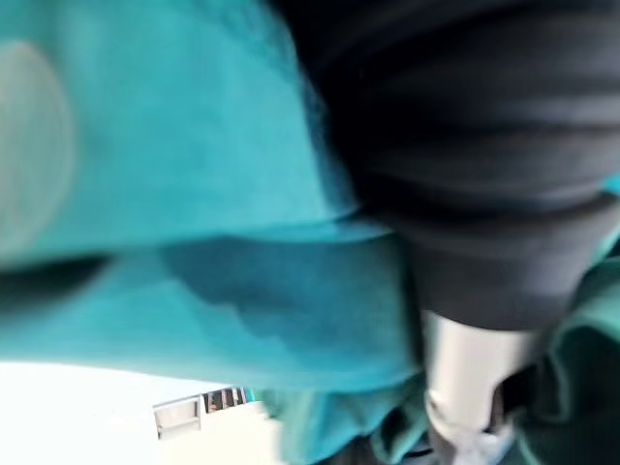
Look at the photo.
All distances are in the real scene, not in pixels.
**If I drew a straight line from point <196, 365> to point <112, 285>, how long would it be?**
It's about 2.5 cm.

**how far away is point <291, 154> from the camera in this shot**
About 5.7 cm.

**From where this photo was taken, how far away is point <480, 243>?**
I'd estimate 5.6 cm.

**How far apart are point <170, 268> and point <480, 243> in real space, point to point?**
Somewhere around 6.0 cm.

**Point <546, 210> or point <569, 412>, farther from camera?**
It would be point <569, 412>.

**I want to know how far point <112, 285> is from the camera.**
Close to 5.8 cm.

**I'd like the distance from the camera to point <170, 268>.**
6.0 cm or so.

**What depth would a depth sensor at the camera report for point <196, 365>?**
6.9 cm or so.

